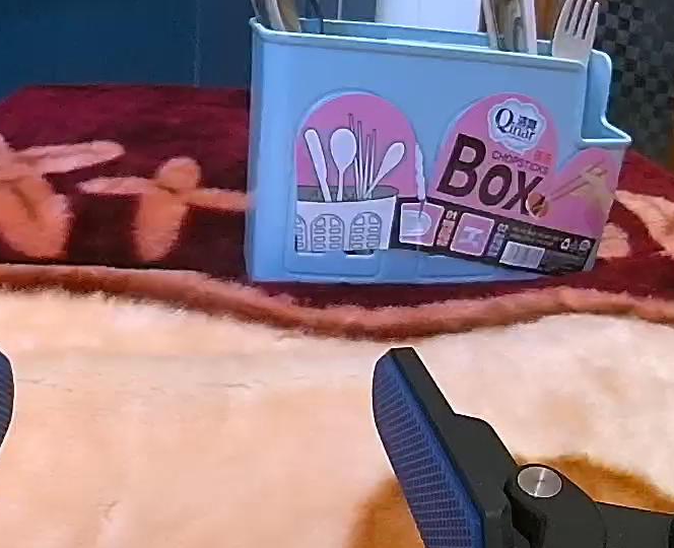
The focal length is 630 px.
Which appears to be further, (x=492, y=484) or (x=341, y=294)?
(x=341, y=294)

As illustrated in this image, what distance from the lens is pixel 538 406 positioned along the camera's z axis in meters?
0.216

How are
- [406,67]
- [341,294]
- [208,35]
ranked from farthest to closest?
[208,35] → [341,294] → [406,67]

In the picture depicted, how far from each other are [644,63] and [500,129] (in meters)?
1.332

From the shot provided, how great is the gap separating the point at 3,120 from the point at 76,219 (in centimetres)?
18.4

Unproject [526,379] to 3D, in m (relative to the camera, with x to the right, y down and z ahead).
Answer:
(0.072, 0.040, 0.227)

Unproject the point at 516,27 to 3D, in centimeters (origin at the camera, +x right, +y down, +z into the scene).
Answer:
(9.8, -12.2, 30.0)

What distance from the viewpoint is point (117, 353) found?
0.689 feet

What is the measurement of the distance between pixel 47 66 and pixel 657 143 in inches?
53.61

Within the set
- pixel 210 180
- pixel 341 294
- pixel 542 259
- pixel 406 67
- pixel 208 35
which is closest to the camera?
pixel 406 67

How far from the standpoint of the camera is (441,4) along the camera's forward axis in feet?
5.023

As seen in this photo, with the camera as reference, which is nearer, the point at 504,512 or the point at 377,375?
the point at 504,512

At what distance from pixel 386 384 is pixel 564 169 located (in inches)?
7.92

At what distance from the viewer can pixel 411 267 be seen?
285mm

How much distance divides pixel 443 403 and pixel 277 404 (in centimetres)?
10.6

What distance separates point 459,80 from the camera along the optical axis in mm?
245

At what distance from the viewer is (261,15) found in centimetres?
24.9

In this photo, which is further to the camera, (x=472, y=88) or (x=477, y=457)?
(x=472, y=88)

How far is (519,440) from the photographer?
0.653 ft

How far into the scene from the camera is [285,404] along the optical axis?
20.2 cm

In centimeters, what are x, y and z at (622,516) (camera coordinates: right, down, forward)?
(4.5, 3.8, 8.5)

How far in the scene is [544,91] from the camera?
0.842 ft

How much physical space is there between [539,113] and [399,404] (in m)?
0.193
